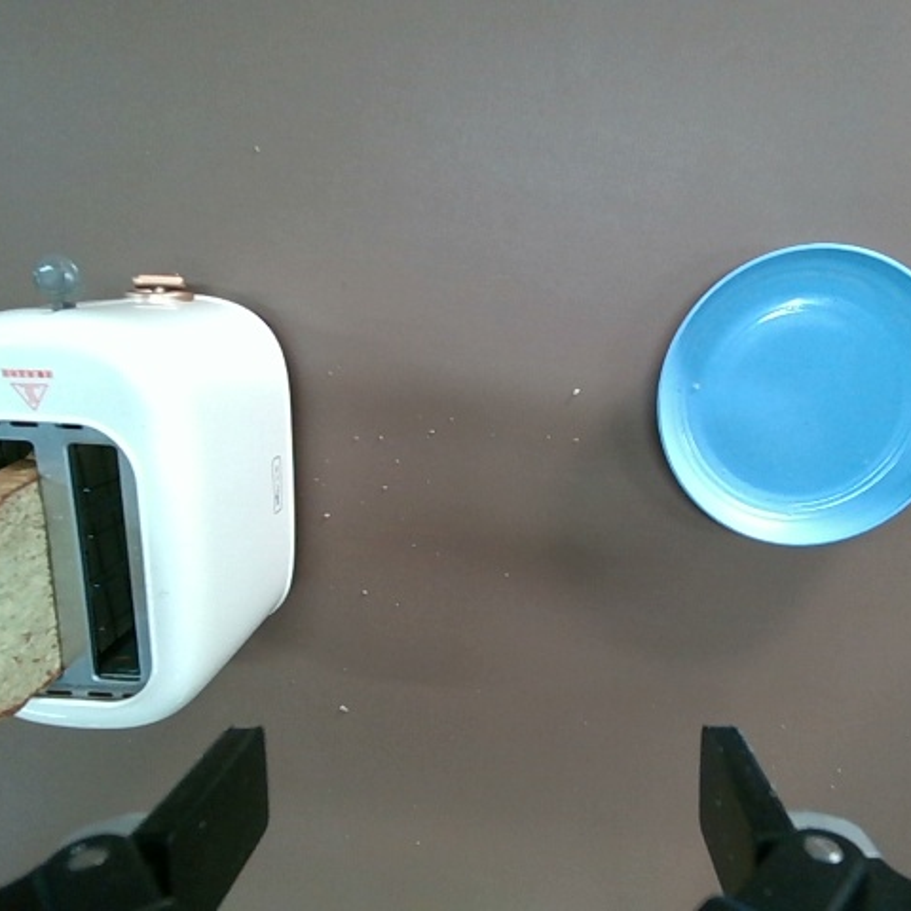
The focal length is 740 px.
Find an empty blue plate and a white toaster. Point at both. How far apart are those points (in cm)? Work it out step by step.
Empty blue plate: pixel (811, 393), depth ~ 49.3 cm
White toaster: pixel (111, 515), depth ~ 38.3 cm
Gap across the image ~ 41.5 cm
Depth gap = 49.3 - 38.3 = 11.0 cm
Total distance = sqrt(gap across the image**2 + depth gap**2) = sqrt(41.5**2 + 11.0**2) = 42.9 cm
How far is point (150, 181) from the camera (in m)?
0.476
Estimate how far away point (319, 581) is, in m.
0.543
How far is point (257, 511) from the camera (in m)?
0.450
